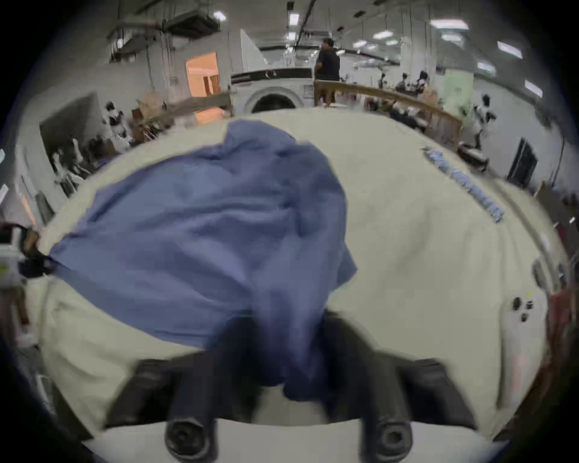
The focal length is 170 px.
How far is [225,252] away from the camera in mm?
108

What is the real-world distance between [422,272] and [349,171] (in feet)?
0.55

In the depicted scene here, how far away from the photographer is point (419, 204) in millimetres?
181

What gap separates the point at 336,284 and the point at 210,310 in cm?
7.8

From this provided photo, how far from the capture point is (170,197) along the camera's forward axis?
152 mm

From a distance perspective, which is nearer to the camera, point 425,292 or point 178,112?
point 425,292

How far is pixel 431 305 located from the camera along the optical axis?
0.10m

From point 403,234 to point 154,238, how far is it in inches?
9.21

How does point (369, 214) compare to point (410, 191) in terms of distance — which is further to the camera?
point (410, 191)

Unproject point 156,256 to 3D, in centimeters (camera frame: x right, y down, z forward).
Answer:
(-10.5, 2.0, 10.8)

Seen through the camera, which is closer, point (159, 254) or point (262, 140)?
point (159, 254)

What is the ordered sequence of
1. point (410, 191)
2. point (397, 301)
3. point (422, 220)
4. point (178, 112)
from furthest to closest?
point (178, 112), point (410, 191), point (422, 220), point (397, 301)

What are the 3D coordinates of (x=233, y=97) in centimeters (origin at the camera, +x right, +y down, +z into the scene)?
(-39.8, -95.5, 93.1)

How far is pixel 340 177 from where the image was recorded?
0.22 meters

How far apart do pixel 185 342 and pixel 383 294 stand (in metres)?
0.14

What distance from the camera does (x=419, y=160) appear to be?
0.28 m

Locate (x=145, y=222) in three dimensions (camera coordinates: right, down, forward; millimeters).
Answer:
(-142, -9, 130)

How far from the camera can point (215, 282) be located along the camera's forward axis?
98mm

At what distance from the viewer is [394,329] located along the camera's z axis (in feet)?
0.31

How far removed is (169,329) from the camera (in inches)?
3.08

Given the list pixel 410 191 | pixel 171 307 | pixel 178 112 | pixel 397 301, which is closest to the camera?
pixel 171 307

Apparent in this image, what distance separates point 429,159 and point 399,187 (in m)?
0.24

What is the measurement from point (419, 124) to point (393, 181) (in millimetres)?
4020
